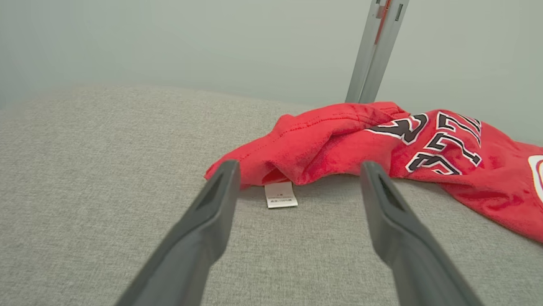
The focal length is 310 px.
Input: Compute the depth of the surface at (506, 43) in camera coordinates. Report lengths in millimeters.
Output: 656 millimeters, roughly.
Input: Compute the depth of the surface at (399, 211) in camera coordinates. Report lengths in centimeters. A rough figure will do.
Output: 8 centimeters from the camera.
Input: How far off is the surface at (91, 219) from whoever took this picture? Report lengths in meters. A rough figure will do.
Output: Around 0.23 meters.
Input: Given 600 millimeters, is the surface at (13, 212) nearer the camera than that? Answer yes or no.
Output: yes
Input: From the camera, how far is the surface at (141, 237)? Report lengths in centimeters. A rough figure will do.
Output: Roughly 22 centimeters from the viewpoint.
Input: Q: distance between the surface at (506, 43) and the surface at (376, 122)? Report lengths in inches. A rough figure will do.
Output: About 24 inches.
